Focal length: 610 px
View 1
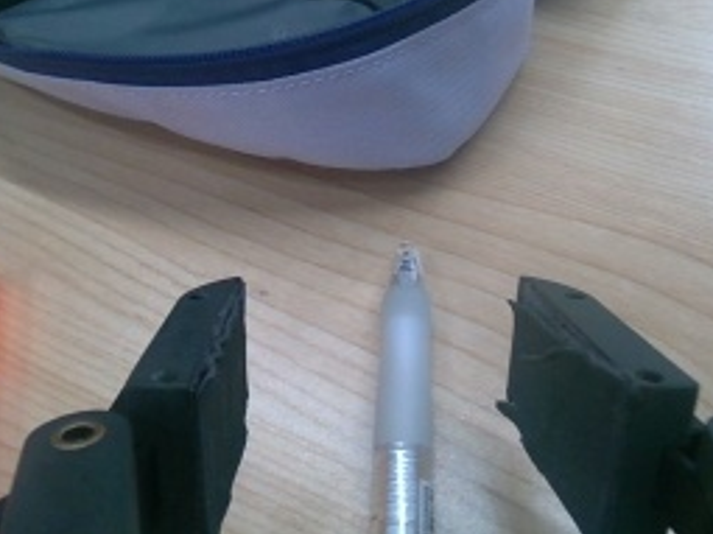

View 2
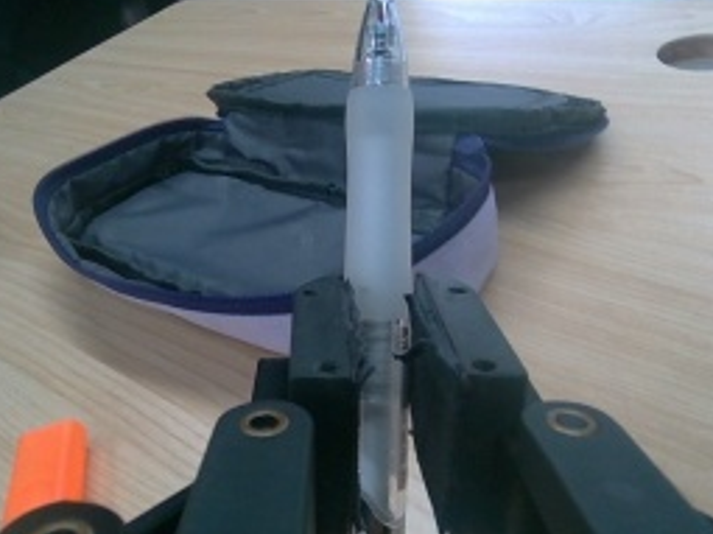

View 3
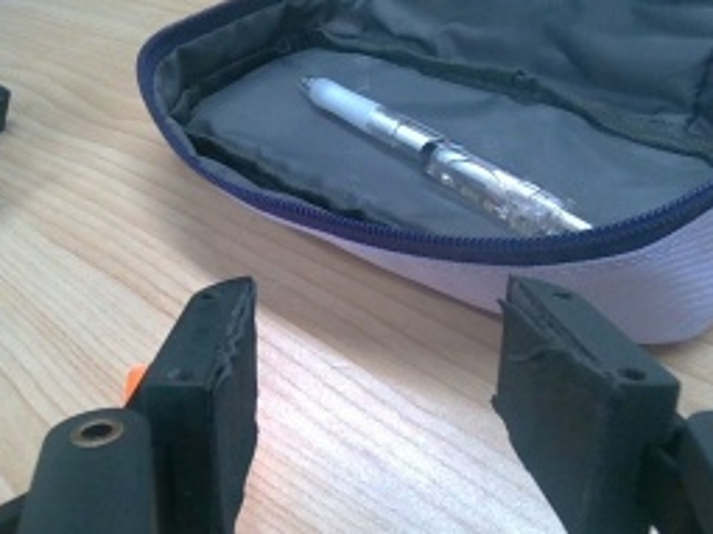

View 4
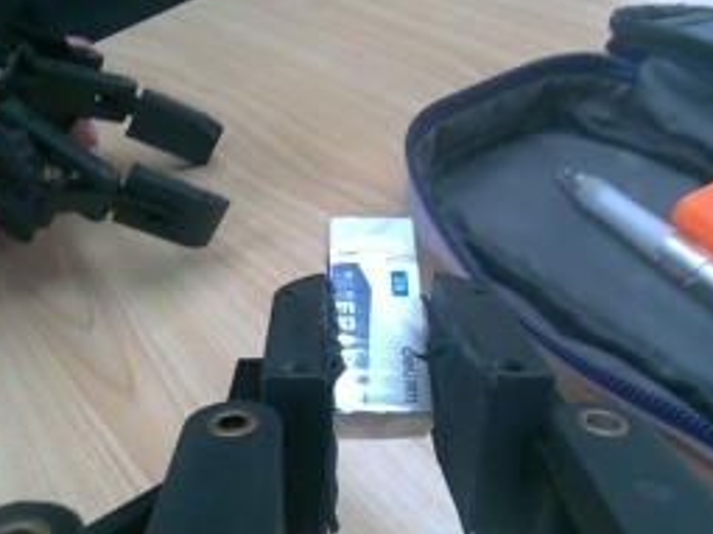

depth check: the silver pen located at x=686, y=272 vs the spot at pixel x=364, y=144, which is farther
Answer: spot at pixel x=364, y=144
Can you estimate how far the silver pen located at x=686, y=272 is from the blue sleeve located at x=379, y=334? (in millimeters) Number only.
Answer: 148
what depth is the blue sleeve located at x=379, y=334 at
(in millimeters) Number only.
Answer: 90
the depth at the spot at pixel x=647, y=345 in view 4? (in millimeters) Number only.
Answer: 178
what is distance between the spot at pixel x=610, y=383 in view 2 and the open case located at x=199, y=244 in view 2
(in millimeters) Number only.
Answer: 194
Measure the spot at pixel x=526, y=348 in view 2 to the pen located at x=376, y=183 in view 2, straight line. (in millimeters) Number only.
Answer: 147
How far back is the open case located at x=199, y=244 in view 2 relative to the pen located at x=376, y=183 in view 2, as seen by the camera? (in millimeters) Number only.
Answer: 201
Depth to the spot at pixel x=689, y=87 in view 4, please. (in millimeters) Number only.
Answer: 244
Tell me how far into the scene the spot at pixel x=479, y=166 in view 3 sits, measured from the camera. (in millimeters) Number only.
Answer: 198
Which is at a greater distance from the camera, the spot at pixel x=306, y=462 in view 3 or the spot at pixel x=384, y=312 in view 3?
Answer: spot at pixel x=384, y=312 in view 3
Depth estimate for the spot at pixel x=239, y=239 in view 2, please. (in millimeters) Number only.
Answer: 297
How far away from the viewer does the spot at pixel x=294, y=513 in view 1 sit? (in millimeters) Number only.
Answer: 119
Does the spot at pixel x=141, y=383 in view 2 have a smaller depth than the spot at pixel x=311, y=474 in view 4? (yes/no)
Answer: no
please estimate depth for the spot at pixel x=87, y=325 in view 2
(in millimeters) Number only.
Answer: 282
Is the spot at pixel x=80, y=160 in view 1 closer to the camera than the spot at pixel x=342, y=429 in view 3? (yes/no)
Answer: no
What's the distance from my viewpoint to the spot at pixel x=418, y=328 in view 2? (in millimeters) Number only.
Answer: 91
